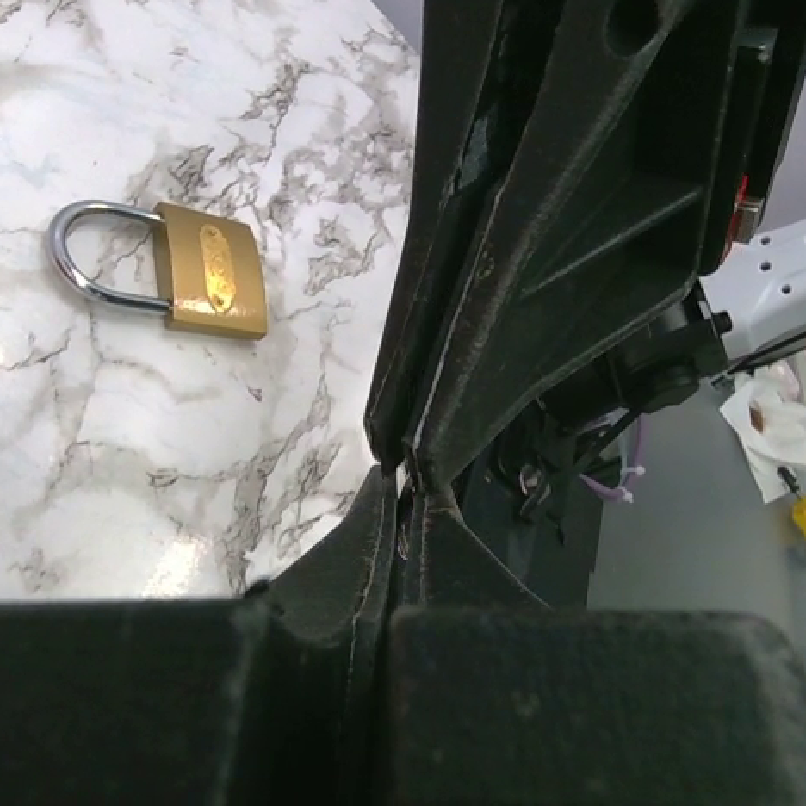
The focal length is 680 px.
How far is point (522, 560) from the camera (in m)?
0.433
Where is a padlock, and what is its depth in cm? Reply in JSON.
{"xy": [204, 254], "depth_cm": 33.2}
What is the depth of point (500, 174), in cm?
11.5
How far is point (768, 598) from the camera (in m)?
0.672
